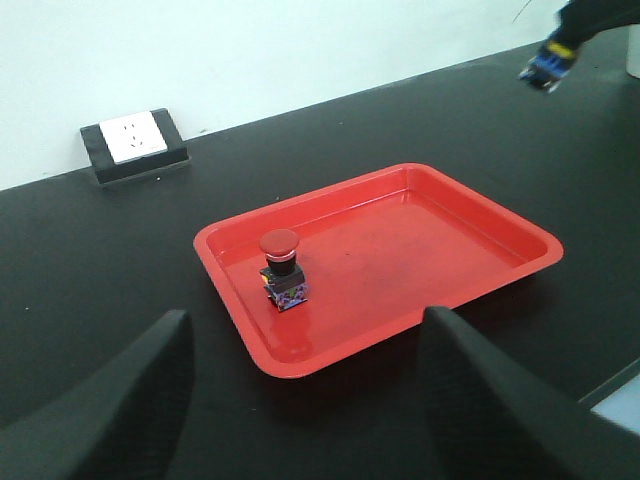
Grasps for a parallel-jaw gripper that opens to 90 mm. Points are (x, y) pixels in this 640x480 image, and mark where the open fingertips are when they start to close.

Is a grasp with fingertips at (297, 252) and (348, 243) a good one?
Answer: No

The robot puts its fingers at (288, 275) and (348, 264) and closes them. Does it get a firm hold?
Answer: No

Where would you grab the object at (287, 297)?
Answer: [[252, 269], [312, 259]]

